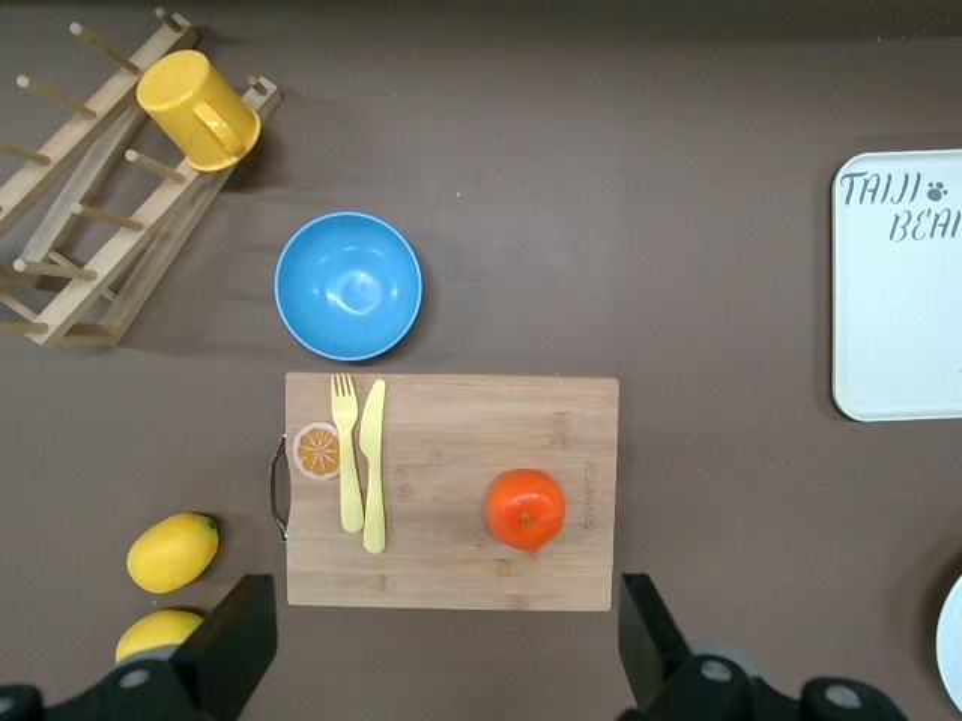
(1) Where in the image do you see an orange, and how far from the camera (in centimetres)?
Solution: (526, 509), 52.3 cm
